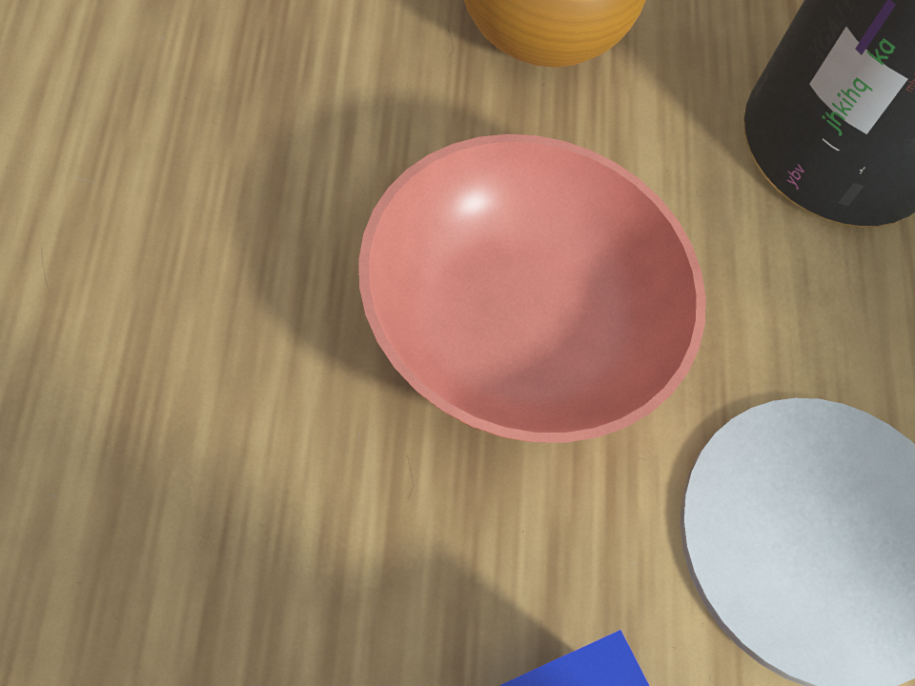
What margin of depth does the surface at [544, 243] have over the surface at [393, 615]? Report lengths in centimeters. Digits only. 5.9
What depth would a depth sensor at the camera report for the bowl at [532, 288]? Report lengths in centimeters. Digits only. 39.6
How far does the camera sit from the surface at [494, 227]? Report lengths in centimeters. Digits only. 40.2
